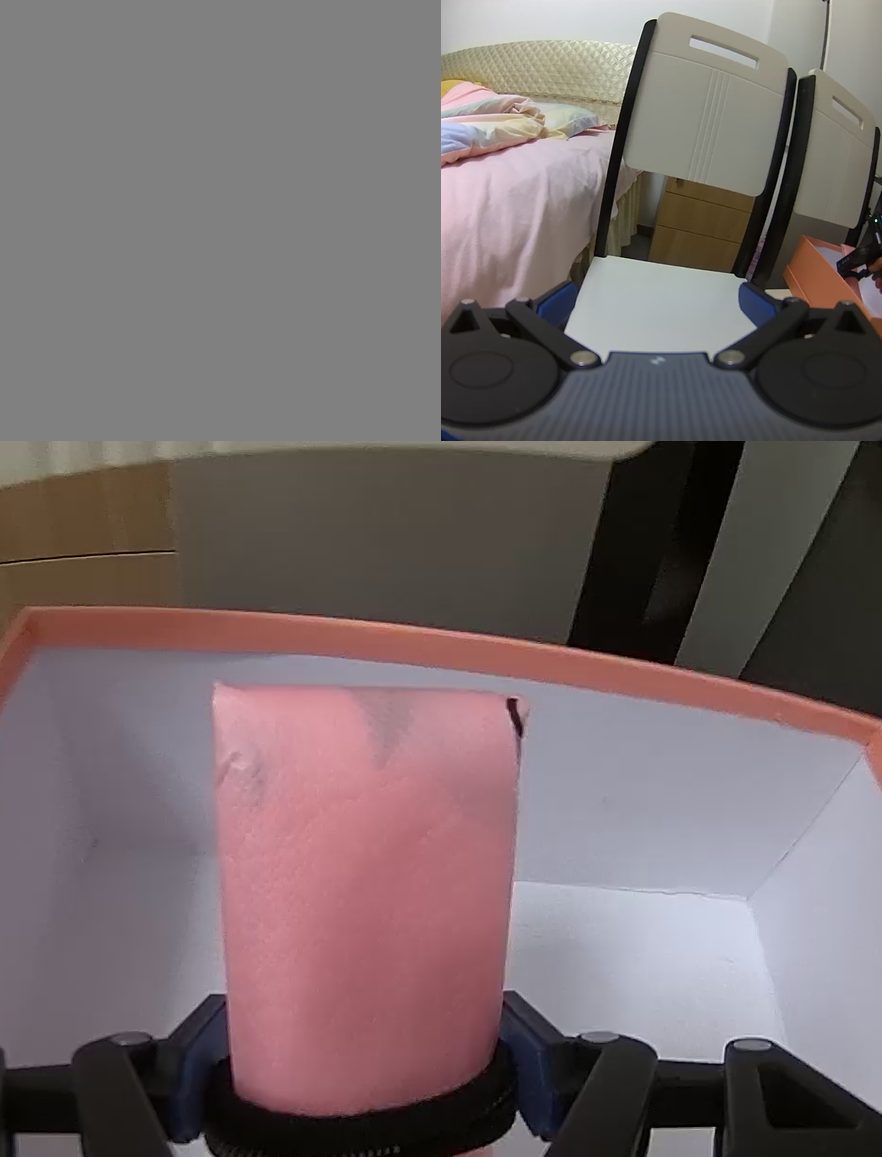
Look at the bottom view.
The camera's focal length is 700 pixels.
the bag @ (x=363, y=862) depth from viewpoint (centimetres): 9.1
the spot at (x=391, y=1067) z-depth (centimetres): 9.6
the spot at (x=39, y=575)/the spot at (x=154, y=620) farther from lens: spot at (x=39, y=575)
